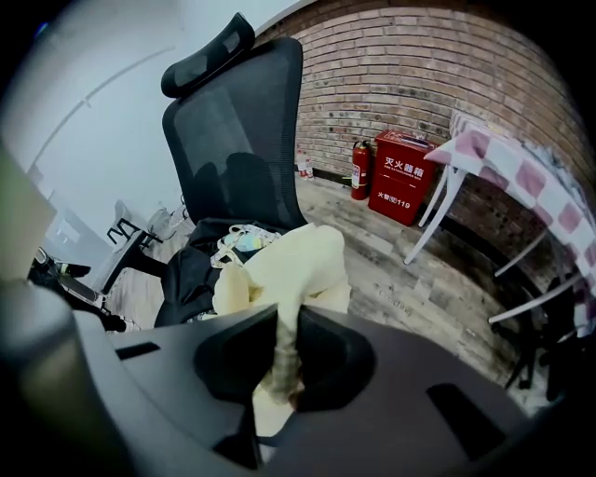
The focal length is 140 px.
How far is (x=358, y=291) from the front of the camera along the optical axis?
2.181 feet

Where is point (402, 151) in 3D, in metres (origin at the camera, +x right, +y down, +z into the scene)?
(0.543, -0.434, 0.522)

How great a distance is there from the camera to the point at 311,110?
86.0 cm

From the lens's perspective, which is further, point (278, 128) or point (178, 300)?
point (178, 300)

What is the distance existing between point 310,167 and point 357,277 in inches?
42.06

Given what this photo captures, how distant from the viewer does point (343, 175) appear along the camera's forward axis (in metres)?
1.135

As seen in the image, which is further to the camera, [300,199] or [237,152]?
[300,199]

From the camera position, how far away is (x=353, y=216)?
953 mm

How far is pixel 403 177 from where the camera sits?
610mm

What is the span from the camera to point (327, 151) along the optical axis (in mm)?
1069

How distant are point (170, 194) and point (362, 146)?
2241 millimetres

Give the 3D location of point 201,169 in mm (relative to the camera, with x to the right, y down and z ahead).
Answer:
(-276, -215, 361)

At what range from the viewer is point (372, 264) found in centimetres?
72.4

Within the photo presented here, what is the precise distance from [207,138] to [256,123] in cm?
16.5

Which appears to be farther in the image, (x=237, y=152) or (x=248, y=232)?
(x=248, y=232)

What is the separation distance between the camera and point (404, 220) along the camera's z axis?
0.776 metres

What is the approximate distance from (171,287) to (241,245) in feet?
0.936

